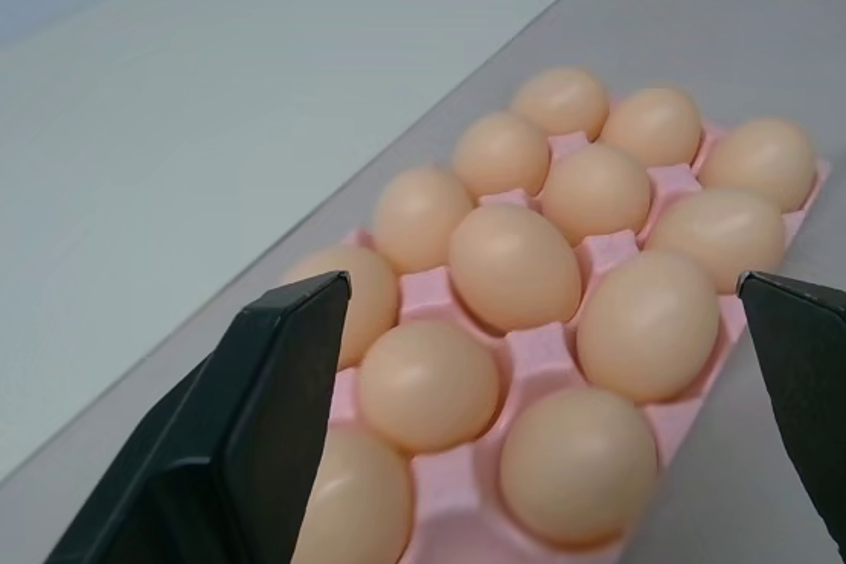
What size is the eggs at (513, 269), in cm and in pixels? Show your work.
Actual size: about 4.2 cm
Endpoints: (499, 203), (527, 328)
Size in the image = sqrt((527 - 499)^2 + (328 - 203)^2) = 128 px
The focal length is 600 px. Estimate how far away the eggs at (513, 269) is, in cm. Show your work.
Distance from the camera = focal length * actual size / size in the image = 600 * 4.2 / 128 = 19.7 cm
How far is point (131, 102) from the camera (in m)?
0.39
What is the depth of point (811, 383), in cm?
8.4
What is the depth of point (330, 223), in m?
0.28
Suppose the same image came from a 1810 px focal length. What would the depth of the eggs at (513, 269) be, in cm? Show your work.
Distance from the camera = focal length * actual size / size in the image = 1810 * 4.2 / 128 = 59.4 cm
